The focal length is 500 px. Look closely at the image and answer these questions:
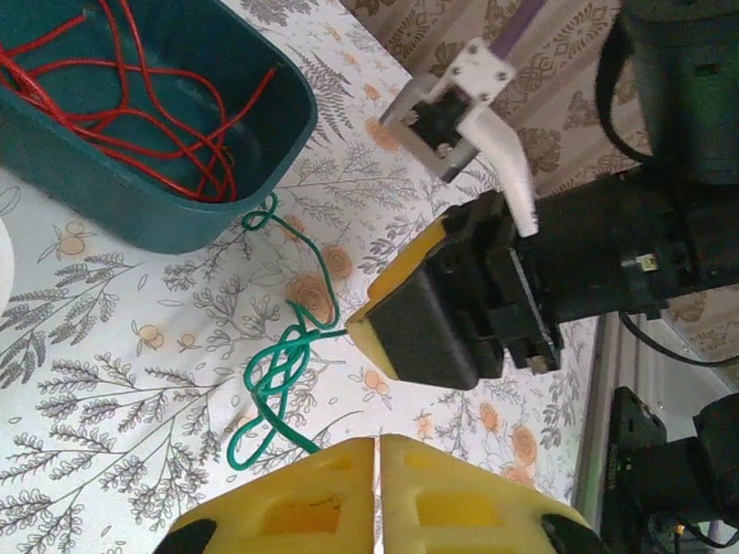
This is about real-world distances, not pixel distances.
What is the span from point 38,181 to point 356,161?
0.804 feet

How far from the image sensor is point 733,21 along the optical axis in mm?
124

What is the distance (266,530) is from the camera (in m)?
0.066

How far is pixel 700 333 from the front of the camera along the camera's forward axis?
0.661 metres

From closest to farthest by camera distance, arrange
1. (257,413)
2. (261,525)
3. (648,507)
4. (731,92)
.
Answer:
(261,525), (731,92), (257,413), (648,507)

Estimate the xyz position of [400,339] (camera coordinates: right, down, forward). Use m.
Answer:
(0.014, 0.027, 0.219)

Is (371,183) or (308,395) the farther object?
(371,183)

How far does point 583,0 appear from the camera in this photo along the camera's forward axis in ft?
1.674

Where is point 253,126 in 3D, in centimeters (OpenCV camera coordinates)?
(-8.2, -10.7, 35.3)

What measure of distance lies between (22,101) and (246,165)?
0.497 ft

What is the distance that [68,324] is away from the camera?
237 mm

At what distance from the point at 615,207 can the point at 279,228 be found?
219 mm

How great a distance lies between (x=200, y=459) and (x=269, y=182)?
0.145m

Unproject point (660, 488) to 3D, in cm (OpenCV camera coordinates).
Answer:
(23.2, 16.8, 39.3)

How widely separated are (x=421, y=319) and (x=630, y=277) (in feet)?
0.273

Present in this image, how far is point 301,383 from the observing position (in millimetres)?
295

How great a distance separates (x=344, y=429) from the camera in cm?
29.7

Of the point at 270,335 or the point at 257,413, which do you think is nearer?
the point at 257,413

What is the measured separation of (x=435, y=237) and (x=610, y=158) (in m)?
0.433

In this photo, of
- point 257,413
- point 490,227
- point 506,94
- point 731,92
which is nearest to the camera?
point 731,92

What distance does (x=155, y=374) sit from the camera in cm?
25.0

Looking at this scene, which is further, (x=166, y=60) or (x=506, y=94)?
(x=506, y=94)

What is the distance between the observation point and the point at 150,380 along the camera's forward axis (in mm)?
247
